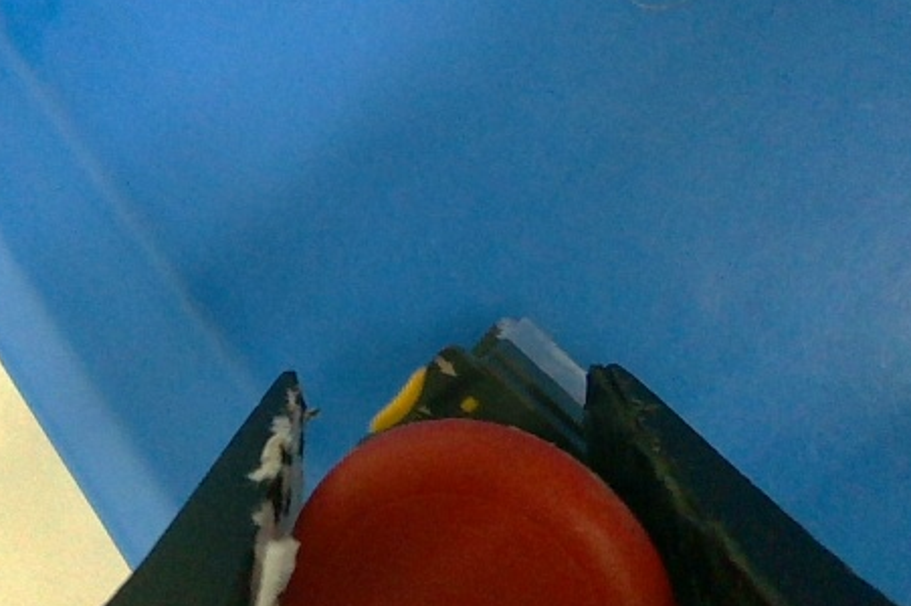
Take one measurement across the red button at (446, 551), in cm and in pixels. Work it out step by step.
Physical size: about 3.3 cm
Opposite edges: (299, 551), (653, 551)
Size in the image = 653 - 299 = 354 px
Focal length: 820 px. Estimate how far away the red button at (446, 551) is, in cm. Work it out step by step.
Depth = focal length * physical size / size in the image = 820 * 3.3 / 354 = 7.6 cm
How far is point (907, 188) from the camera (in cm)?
13.1
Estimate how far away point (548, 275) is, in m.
0.147
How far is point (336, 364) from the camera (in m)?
0.157
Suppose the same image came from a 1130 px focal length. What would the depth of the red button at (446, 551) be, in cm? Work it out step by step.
Depth = focal length * physical size / size in the image = 1130 * 3.3 / 354 = 10.5 cm
